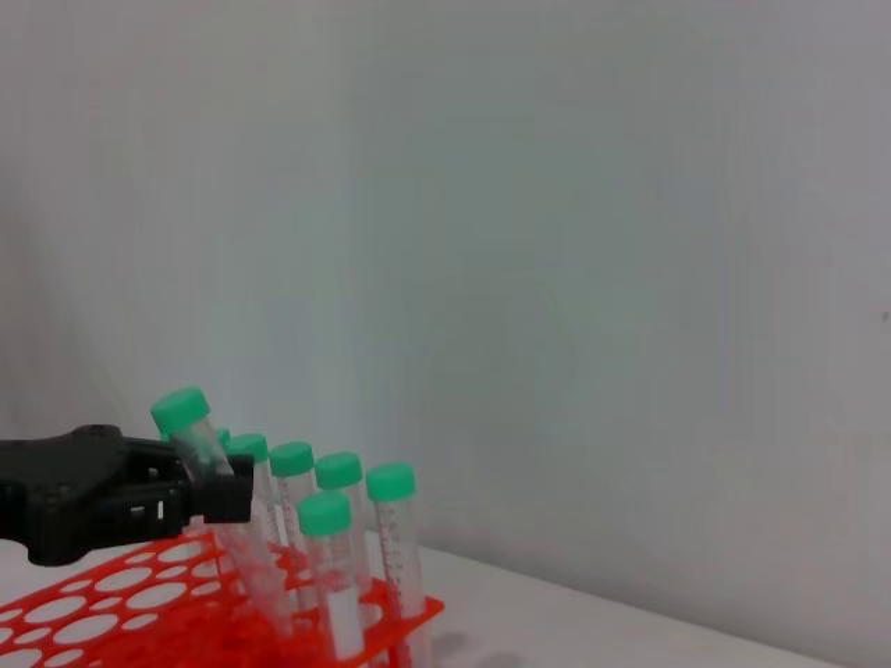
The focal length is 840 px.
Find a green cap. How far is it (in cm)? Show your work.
Location: (323, 514)
Endpoints: (298, 519), (348, 509)
Apparent span = sqrt((348 - 298)^2 + (519 - 509)^2) = 51 px
Physical span: about 2.1 cm
Depth = focal length * physical span / apparent span = 840 * 2.1 / 51 = 34.6 cm
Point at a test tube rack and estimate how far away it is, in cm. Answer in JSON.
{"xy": [171, 618], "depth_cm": 43.0}
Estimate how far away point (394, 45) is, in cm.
50.8
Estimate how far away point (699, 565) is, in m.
0.459
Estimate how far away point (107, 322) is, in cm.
80.8
